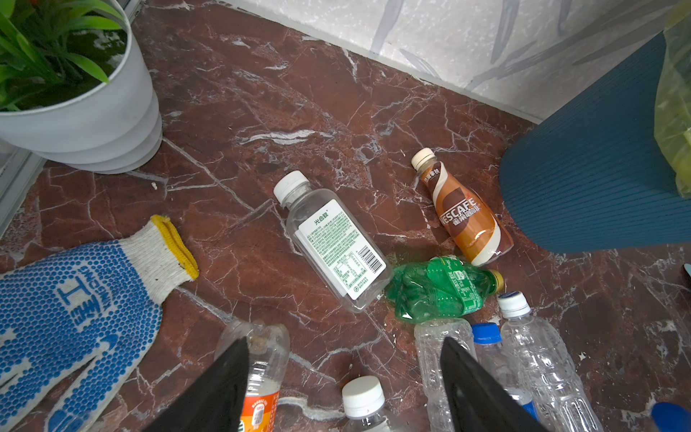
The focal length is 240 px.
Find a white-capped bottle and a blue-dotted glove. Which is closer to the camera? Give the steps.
White-capped bottle: at (342, 252), depth ~ 26.1 cm
Blue-dotted glove: at (80, 303), depth ~ 21.7 cm
Compare the depths: 21.7 < 26.1
Closer to the camera: blue-dotted glove
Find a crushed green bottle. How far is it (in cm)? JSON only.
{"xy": [442, 287], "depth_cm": 28.8}
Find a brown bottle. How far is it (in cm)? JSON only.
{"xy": [481, 236], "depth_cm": 30.3}
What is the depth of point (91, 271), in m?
0.222
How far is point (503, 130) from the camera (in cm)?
45.7
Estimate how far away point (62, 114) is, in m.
0.162
